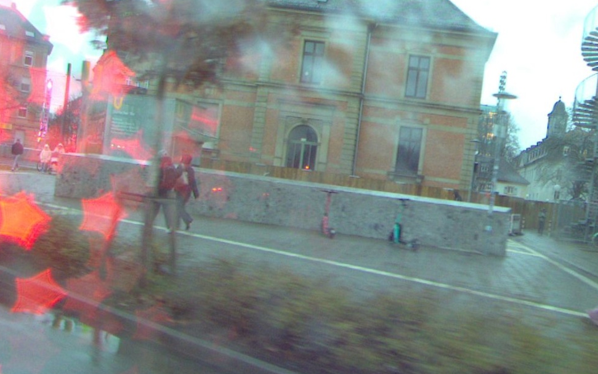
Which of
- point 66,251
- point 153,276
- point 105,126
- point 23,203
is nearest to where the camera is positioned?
point 153,276

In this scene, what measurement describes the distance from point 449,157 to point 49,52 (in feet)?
81.5

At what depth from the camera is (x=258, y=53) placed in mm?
7800

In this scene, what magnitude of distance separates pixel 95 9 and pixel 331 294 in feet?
13.0

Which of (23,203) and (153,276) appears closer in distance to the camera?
(153,276)

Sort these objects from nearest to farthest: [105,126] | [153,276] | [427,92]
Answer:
[153,276], [105,126], [427,92]

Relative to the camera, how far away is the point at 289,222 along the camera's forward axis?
1816cm

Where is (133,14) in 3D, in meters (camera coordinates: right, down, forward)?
(-1.66, -1.69, 6.61)

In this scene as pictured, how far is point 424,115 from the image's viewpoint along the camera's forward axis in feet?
115

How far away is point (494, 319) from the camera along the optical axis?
16.5 ft

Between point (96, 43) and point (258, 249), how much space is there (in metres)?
6.08

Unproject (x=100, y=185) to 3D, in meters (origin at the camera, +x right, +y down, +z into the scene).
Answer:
(-6.18, -0.02, 20.45)

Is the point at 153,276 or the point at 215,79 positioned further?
the point at 215,79

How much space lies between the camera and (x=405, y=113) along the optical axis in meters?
35.2

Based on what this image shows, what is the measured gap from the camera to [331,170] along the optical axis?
35327 millimetres

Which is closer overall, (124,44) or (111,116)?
(124,44)

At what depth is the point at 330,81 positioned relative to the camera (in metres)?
35.5

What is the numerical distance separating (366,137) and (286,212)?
1837 cm

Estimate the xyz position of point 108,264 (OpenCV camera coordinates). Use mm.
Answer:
(-2313, 922, 7898)

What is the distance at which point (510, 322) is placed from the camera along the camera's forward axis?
4.99 meters

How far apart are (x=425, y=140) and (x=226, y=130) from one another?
1186 centimetres

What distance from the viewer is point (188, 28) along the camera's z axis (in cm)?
679

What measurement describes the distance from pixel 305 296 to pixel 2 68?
10.1 metres
